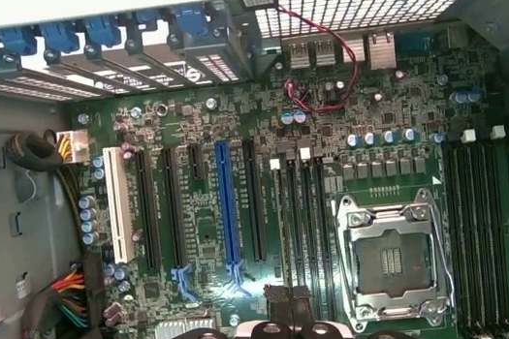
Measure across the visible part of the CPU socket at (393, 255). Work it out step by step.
Actual size ≈ 8.4 cm
Endpoints: (390, 206), (399, 318)
Size in pixels = sqrt((399 - 390)^2 + (318 - 206)^2) = 112 px
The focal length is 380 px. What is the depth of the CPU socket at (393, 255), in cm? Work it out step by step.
Depth = focal length * actual size / size in pixels = 380 * 8.4 / 112 = 28.5 cm
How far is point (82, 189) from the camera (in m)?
0.298
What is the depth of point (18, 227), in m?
0.240
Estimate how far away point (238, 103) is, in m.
0.290
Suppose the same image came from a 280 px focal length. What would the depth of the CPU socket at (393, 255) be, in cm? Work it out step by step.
Depth = focal length * actual size / size in pixels = 280 * 8.4 / 112 = 21.0 cm
